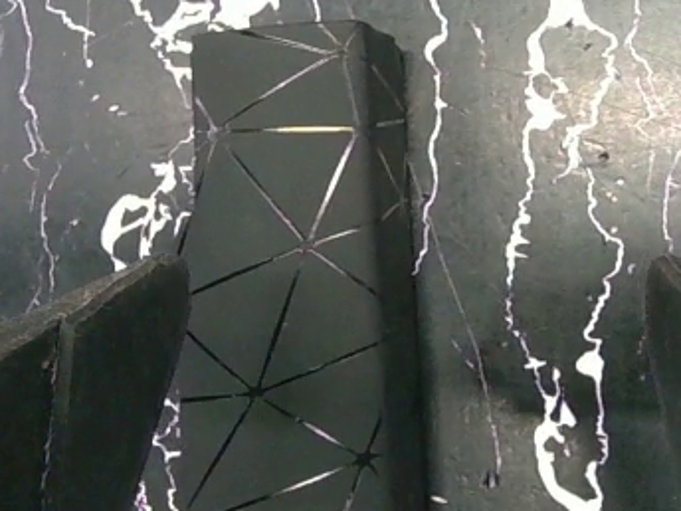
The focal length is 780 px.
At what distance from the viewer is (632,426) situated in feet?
0.657

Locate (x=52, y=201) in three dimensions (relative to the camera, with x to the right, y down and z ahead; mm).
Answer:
(-92, -18, 267)

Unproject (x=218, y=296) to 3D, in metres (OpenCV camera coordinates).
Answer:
(-0.029, 0.010, 0.201)

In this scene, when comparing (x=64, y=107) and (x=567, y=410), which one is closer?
(x=567, y=410)

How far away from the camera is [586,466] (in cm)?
20.6

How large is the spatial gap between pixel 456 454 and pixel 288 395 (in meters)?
0.055

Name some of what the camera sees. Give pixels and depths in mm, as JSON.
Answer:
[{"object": "case", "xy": [297, 353], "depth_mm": 195}]

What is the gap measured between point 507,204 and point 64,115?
149 mm

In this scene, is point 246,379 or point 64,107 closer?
point 246,379

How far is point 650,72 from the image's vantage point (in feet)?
0.633

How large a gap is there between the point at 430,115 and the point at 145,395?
120 millimetres

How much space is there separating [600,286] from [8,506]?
15.2 centimetres

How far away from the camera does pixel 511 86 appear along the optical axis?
208 millimetres

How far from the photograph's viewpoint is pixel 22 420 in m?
0.094

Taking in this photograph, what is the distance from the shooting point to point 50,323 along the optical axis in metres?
0.112

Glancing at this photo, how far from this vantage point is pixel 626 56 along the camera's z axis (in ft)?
0.640

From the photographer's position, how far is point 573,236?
0.203 meters
